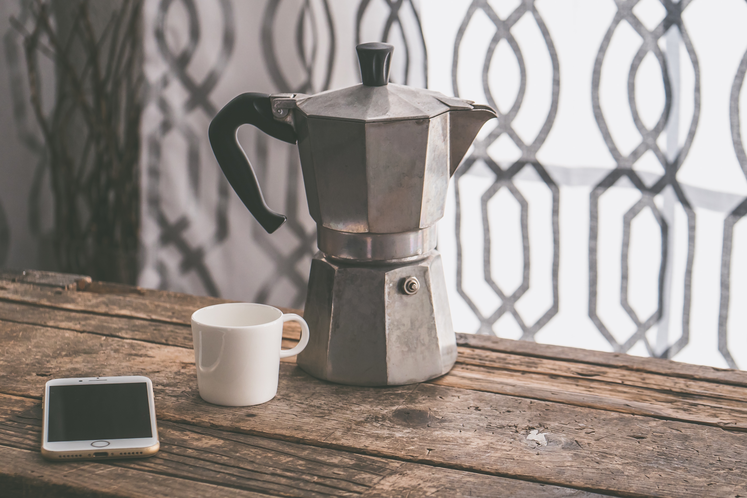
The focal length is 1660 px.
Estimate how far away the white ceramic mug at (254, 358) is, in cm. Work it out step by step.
Edges: (193, 341), (308, 341)
True span across the view ≈ 7.5 cm
Span in the image = 308 - 193 = 115 px
Distance from the camera = focal length · true span / span in the image = 1660 · 7.5 / 115 = 108.3 cm
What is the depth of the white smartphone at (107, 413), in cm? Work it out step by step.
Edges: (42, 418), (155, 417)
True span across the view ≈ 7.1 cm
Span in the image = √((155 - 42)² + (418 - 417)²) = 113 px
Distance from the camera = focal length · true span / span in the image = 1660 · 7.1 / 113 = 104.3 cm
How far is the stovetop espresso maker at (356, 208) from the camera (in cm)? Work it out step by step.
Edges: (365, 42), (365, 384)
True span across the view ≈ 22.9 cm
Span in the image = 384 - 42 = 342 px
Distance from the camera = focal length · true span / span in the image = 1660 · 22.9 / 342 = 111.2 cm
